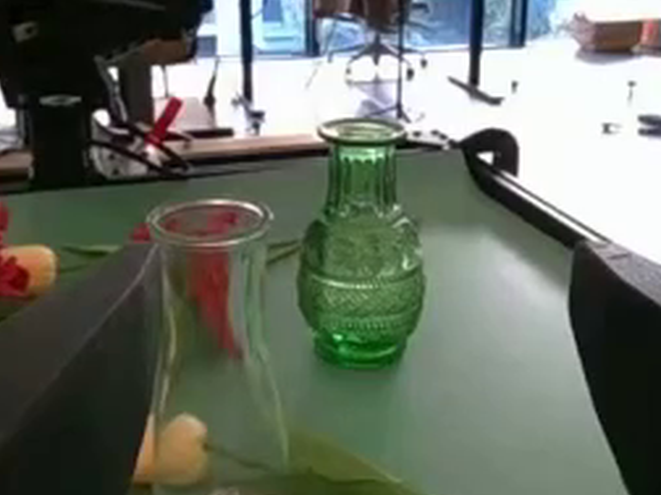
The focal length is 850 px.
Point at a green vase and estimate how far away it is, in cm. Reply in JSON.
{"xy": [360, 255], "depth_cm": 45.7}
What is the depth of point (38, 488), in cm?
6.6
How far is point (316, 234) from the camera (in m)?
0.476
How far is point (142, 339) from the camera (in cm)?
9.2
